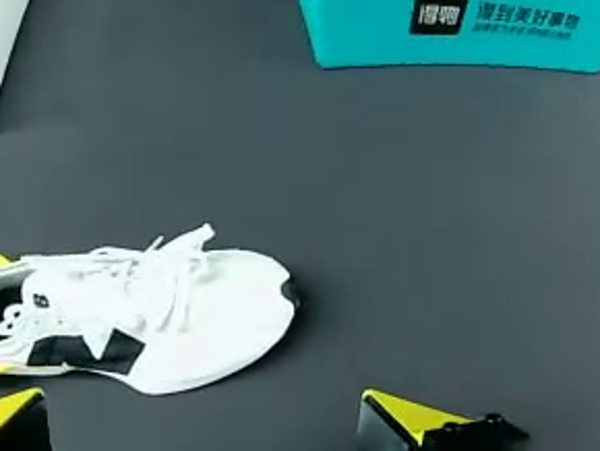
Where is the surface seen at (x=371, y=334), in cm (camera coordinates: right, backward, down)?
(6.1, -35.0, 8.8)

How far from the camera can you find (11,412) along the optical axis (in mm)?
85

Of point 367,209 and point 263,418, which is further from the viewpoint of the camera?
point 367,209

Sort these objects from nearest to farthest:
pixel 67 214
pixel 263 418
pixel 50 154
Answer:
pixel 263 418, pixel 67 214, pixel 50 154

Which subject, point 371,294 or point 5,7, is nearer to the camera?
point 371,294

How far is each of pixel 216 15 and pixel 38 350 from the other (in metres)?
0.430

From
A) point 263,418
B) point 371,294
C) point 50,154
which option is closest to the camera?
point 263,418

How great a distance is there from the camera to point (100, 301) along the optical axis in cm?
26.8

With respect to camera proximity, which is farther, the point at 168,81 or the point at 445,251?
the point at 168,81

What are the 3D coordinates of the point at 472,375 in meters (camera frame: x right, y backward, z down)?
(0.153, -0.337, 0.123)

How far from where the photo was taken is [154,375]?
300 mm

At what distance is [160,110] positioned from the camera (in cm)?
43.3

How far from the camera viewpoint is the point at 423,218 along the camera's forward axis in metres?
0.388

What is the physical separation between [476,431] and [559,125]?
473 mm

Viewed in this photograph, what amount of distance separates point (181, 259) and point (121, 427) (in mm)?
167

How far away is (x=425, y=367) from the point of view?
13.37 inches

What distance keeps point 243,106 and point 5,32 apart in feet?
1.231

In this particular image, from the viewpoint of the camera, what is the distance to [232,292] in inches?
11.84

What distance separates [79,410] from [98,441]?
0.033 metres

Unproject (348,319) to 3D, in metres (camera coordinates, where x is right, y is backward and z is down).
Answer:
(0.042, -0.354, 0.077)

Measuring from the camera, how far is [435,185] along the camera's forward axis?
40.1 centimetres

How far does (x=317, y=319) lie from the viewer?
354 millimetres

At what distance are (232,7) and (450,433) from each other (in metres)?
0.535
